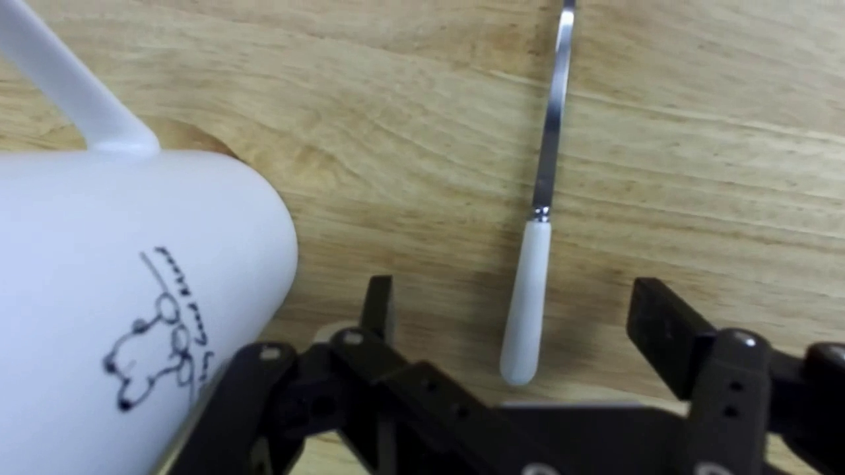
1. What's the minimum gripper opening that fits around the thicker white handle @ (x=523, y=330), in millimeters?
11 mm
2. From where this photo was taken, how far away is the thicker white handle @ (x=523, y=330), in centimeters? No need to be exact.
17 cm from the camera.
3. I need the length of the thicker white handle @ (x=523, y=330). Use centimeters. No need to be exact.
Roughly 6 cm.
